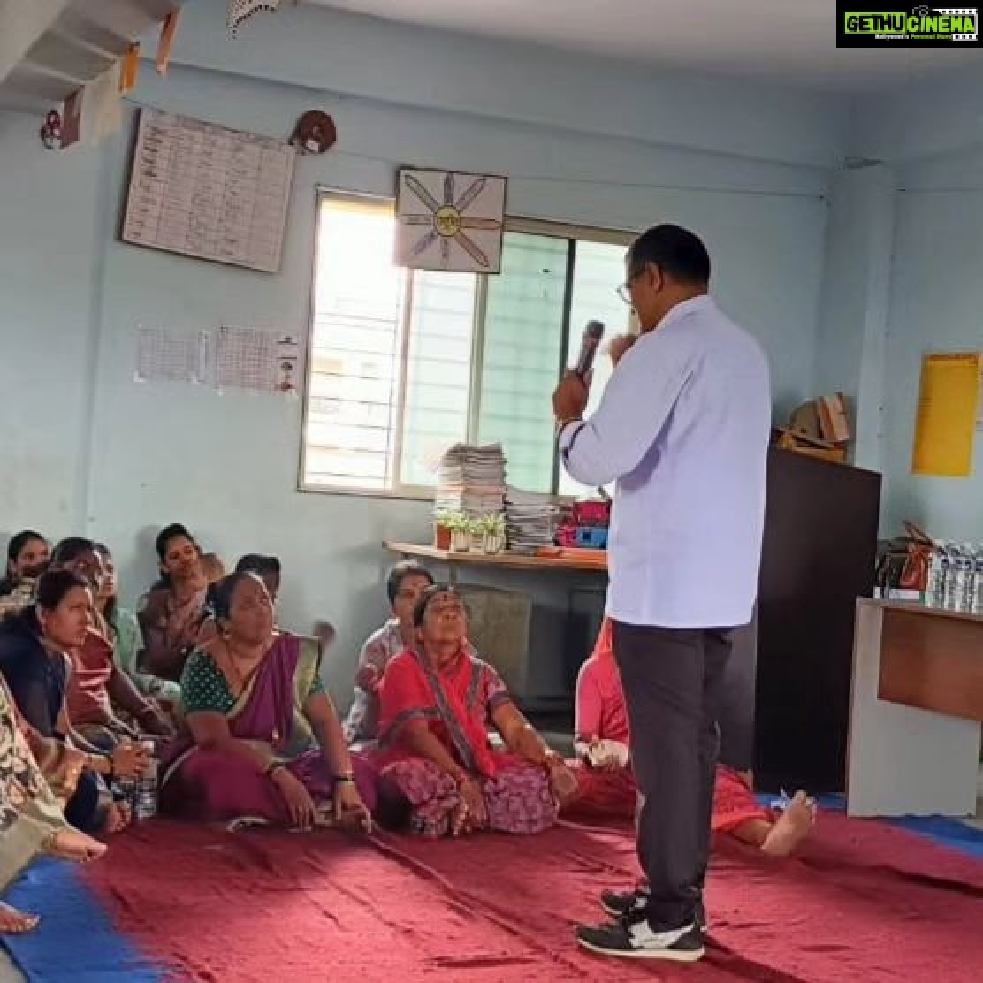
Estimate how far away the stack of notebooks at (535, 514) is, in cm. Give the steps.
Edge pixels: (526, 490), (526, 553)
True span ≈ 26.7 cm
Apparent span = 553 − 490 = 63 px
Focal length ≈ 1520 px
Depth = focal length × true span / apparent span = 1520 × 26.7 / 63 = 644.2 cm
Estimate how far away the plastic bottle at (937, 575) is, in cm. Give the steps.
Edge pixels: (937, 542), (935, 608)
True span ≈ 20.5 cm
Apparent span = √((937 − 935)² + (608 − 542)²) = 66 px
Depth = focal length × true span / apparent span = 1520 × 20.5 / 66 = 472.1 cm
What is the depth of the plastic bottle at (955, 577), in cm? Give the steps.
Edge pixels: (954, 543), (956, 611)
True span ≈ 20.8 cm
Apparent span = √((956 − 954)² + (611 − 543)²) = 68 px
Depth = focal length × true span / apparent span = 1520 × 20.8 / 68 = 464.9 cm
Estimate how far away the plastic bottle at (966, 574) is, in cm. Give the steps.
Edge pixels: (968, 543), (968, 612)
True span ≈ 21.2 cm
Apparent span = 612 − 543 = 69 px
Depth = focal length × true span / apparent span = 1520 × 21.2 / 69 = 467.0 cm
